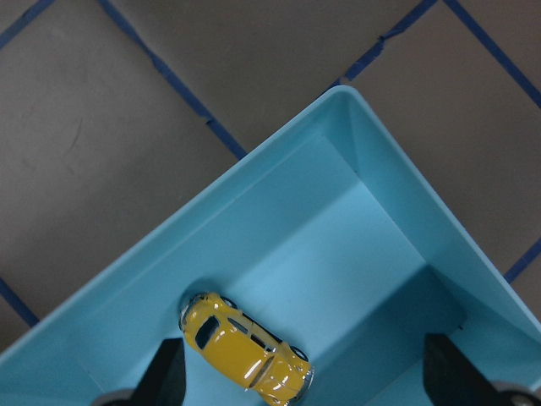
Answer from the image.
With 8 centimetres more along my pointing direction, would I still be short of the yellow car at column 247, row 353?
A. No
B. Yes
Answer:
B.
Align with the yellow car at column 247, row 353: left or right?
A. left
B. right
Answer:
A.
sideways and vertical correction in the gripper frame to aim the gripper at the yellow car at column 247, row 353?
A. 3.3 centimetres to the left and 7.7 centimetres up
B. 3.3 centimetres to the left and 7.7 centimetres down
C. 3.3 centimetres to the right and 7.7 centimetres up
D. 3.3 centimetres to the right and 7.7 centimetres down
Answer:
B.
